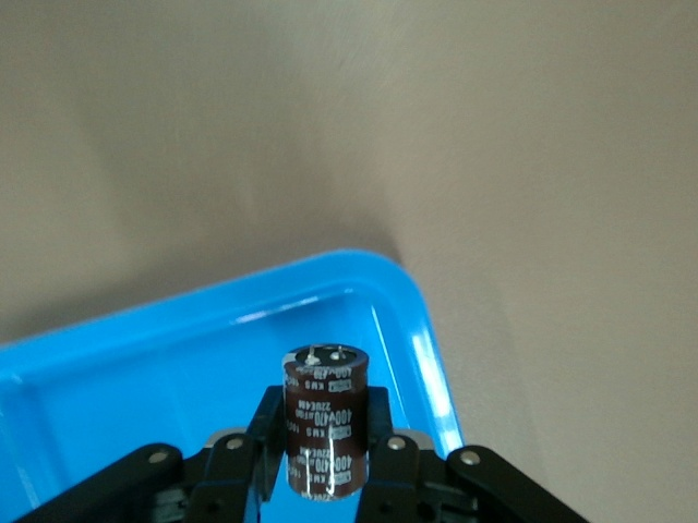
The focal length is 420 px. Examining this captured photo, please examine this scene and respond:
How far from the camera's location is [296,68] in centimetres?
21.0

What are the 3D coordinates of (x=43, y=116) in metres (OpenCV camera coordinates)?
(-0.158, -0.077, 0.214)

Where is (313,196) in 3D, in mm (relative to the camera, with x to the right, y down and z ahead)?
(-20, -36, 217)

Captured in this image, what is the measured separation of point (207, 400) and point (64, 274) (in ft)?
0.334

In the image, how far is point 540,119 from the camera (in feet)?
0.692

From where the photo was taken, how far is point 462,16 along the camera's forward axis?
0.675 feet

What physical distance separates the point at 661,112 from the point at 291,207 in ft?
0.629

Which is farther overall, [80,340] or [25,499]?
[25,499]

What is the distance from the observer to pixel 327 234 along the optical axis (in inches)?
8.64

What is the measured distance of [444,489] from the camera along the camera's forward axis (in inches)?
4.19

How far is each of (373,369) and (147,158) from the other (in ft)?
0.527

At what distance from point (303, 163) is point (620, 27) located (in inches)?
6.65

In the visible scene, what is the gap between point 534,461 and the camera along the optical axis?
0.233 meters

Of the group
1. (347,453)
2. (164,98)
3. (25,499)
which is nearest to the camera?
(347,453)

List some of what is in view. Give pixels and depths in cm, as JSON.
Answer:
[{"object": "blue tray", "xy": [426, 348], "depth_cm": 19.2}, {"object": "brown electrolytic capacitor", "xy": [326, 418], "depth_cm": 13.6}]

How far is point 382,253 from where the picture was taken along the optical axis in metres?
0.220

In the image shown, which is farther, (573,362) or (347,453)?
(573,362)

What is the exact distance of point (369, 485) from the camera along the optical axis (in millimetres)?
92
